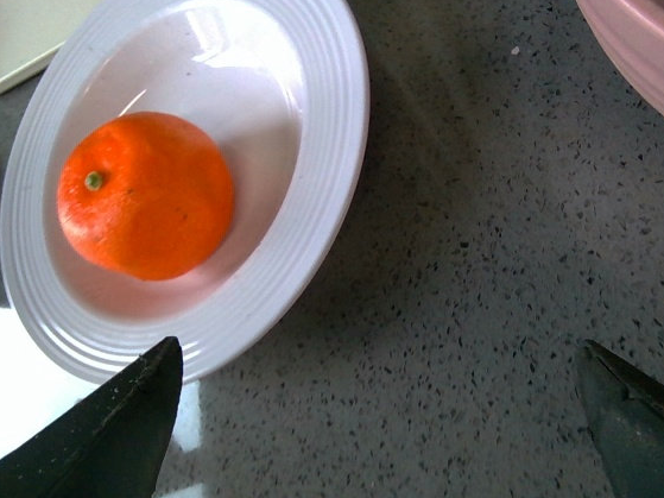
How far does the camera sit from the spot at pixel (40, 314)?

0.227 metres

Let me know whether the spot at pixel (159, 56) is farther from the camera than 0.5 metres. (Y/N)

N

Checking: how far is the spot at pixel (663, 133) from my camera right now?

0.159 metres

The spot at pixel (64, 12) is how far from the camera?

0.339 metres

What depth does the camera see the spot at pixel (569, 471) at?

0.148 metres

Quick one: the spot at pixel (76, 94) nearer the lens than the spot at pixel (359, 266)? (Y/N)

N

